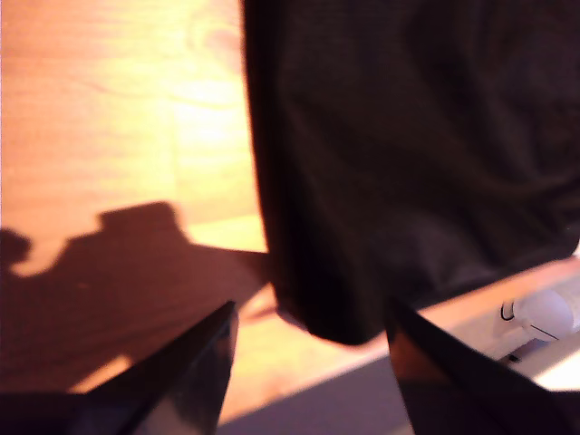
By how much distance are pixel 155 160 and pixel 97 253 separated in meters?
0.03

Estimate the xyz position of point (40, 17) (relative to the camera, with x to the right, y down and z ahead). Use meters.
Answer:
(-0.066, -0.053, 0.105)

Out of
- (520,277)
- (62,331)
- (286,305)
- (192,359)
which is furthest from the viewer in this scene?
(520,277)

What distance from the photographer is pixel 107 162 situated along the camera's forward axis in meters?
0.12

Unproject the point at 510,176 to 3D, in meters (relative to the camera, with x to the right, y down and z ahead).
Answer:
(0.113, -0.027, 0.222)

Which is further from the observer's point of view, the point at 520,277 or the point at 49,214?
the point at 520,277

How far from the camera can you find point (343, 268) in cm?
17.4

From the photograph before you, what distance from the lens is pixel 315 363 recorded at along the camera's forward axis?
19.8cm

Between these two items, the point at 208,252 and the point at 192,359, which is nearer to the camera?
the point at 192,359

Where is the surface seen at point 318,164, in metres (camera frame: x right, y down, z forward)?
(0.007, -0.023, 0.153)

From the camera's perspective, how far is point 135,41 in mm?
116

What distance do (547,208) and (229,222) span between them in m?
0.21

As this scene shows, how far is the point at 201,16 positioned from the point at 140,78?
0.03 metres

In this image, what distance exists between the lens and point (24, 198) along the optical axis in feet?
0.38

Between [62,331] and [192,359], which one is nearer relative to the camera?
[192,359]

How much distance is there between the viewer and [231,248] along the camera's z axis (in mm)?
153

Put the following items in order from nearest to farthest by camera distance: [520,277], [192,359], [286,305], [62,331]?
[192,359] → [62,331] → [286,305] → [520,277]

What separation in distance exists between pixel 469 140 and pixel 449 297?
8.7 cm

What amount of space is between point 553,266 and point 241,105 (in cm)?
25.4

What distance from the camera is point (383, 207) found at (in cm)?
17.8

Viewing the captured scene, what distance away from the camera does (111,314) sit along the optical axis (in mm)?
136

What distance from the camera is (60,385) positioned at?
13.4cm

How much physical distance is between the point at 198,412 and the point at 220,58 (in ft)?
0.34
